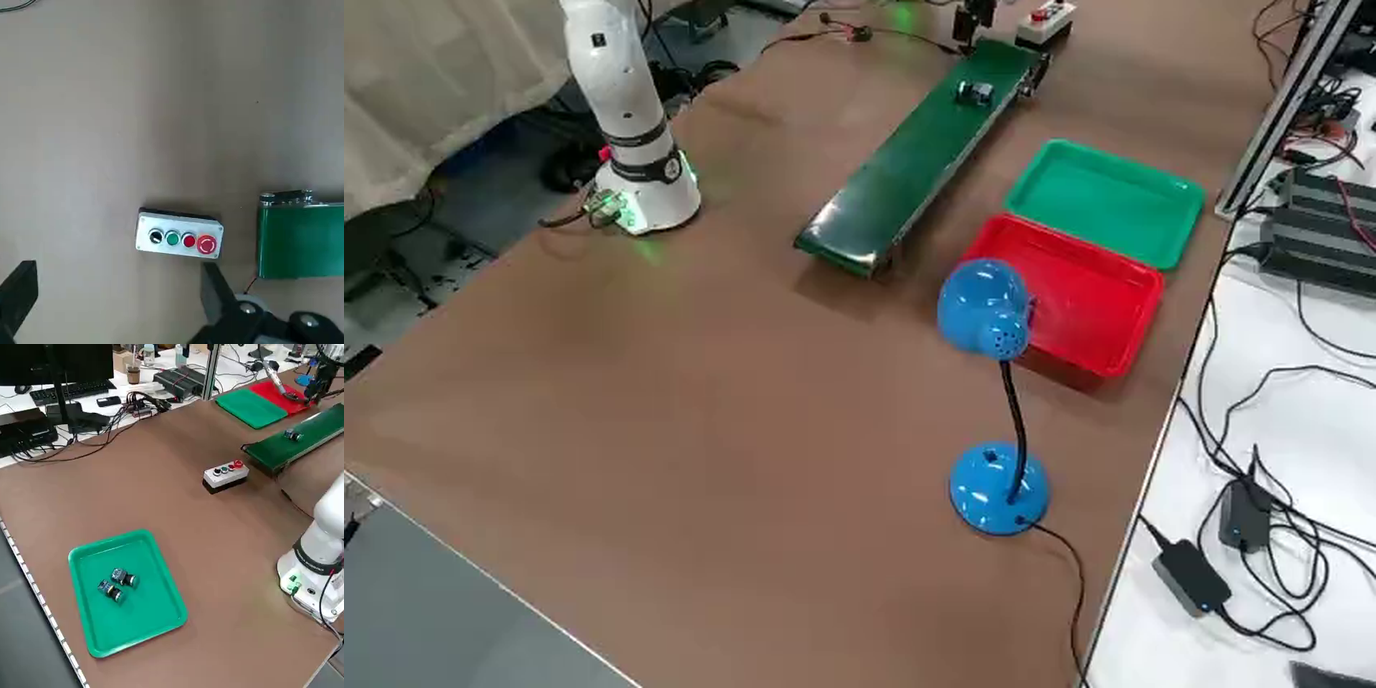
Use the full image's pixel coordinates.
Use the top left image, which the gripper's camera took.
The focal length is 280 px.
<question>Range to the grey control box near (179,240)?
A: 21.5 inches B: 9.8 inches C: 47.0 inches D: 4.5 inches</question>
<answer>A: 21.5 inches</answer>
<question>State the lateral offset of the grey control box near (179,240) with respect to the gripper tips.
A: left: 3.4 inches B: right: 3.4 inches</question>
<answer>B: right: 3.4 inches</answer>
